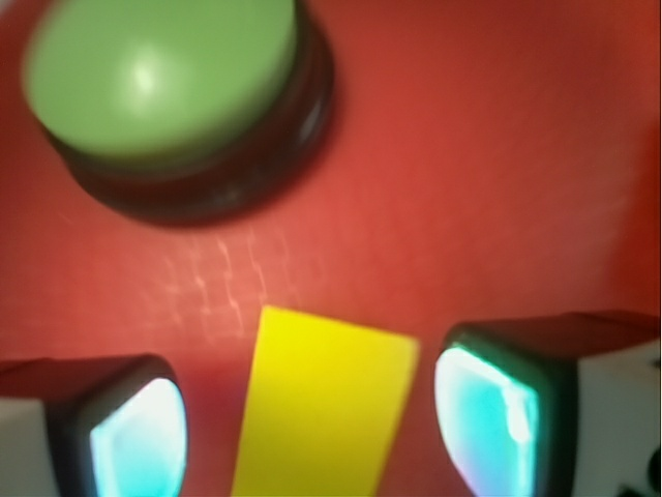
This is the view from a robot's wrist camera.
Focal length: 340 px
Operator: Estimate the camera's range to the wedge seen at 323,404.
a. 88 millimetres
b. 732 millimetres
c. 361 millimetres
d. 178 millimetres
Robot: a.
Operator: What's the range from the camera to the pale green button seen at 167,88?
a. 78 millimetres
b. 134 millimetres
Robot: a.
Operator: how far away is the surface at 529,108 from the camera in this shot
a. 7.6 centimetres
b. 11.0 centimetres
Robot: b.
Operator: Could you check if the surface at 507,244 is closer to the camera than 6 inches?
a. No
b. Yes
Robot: b.
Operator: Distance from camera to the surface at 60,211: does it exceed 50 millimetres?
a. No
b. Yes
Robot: b.
